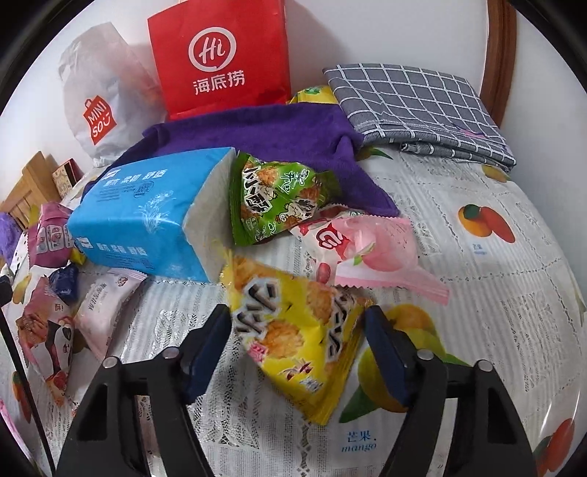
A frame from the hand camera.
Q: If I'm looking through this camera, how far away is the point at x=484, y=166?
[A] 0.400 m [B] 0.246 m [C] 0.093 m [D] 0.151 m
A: B
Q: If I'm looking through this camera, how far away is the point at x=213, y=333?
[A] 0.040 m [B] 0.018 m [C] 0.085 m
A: C
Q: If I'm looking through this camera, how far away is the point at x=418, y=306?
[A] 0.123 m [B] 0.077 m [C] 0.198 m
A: A
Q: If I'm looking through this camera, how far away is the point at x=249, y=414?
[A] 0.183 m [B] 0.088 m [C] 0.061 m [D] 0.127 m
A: B
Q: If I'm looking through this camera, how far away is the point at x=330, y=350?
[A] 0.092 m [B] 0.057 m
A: A
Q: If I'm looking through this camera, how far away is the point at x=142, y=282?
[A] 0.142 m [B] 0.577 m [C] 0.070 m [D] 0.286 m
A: A
